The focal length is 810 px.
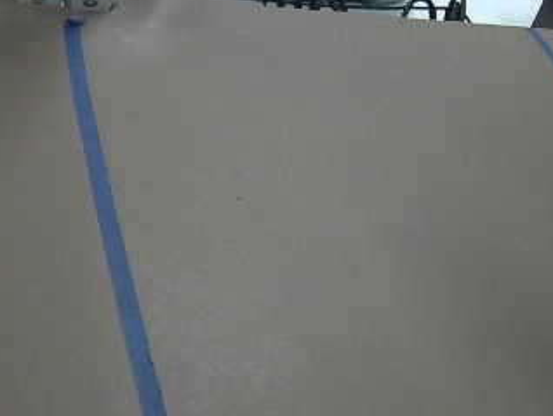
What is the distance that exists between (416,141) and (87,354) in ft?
0.906

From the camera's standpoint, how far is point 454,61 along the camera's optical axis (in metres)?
0.637

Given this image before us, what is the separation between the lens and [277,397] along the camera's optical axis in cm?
36.7

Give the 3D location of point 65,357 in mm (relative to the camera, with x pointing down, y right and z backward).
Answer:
(66, -92, -361)

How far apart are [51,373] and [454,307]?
0.211 meters

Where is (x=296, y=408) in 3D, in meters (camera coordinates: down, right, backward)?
(0.091, 0.009, -0.366)

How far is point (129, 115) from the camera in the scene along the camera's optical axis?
494 millimetres

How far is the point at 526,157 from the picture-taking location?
0.561m

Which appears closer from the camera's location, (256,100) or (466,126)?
(256,100)

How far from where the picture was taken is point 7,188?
1.403ft

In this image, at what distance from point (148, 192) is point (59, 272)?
76mm

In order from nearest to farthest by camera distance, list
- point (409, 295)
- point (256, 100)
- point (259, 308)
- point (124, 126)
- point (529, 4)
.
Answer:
point (259, 308) → point (409, 295) → point (124, 126) → point (256, 100) → point (529, 4)

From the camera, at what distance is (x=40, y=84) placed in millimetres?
497

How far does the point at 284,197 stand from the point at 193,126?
76mm

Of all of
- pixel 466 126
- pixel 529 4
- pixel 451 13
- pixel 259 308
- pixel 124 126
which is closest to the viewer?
pixel 259 308

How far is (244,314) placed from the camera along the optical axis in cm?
40.0

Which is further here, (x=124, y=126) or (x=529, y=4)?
(x=529, y=4)

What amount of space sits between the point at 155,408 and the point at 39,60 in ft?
0.845

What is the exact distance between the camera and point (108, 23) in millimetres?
559

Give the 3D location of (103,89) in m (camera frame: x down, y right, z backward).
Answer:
(-0.072, -0.105, -0.507)

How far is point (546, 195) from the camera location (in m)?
0.533

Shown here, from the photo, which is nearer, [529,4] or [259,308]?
[259,308]

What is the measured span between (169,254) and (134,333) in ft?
0.176
